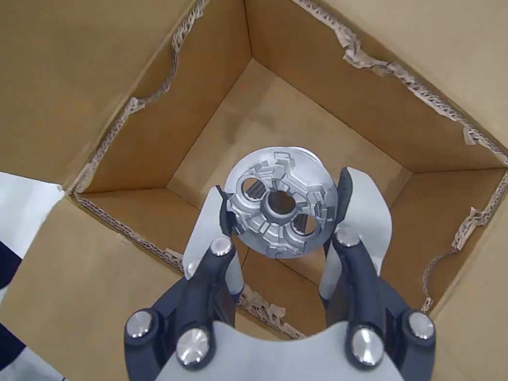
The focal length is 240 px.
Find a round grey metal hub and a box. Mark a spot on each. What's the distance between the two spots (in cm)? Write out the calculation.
Round grey metal hub: pixel (277, 188), depth ~ 11.4 cm
Box: pixel (415, 54), depth ~ 17.8 cm
Difference in the image plane ~ 14.7 cm
Depth difference = 17.8 - 11.4 = 6.4 cm
Distance = sqrt(difference in the image plane**2 + depth difference**2) = sqrt(14.7**2 + 6.4**2) = 16.0 cm
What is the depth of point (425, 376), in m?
0.060
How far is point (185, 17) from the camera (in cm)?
17.0
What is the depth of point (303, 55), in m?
0.248
